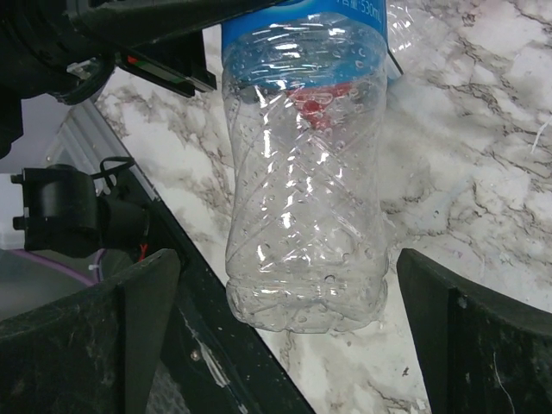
<question>What's the spatial distance between the spot at pixel (306, 164) and the spot at pixel (448, 89) (inches)?</question>
<answer>About 9.7 in</answer>
<question>Is the distance from the camera to the spot at pixel (448, 89) smaller than the distance from the camera to the spot at pixel (306, 164)? True or false?</question>
<answer>False</answer>
<question>Estimate depth: the spot at pixel (113, 80). (Unit: inches)</question>
<answer>About 23.7 in</answer>
<question>Looking at this photo, is the spot at pixel (285, 65) or the spot at pixel (480, 381) farther from where the picture was taken?</question>
<answer>The spot at pixel (285, 65)</answer>
<question>what's the real distance the spot at pixel (263, 41) to the spot at pixel (113, 80)
(Unit: inches)</question>
<answer>About 21.6 in</answer>
<question>Depth estimate for the spot at pixel (256, 34), please. (Unit: inches)</question>
<answer>About 5.2 in</answer>
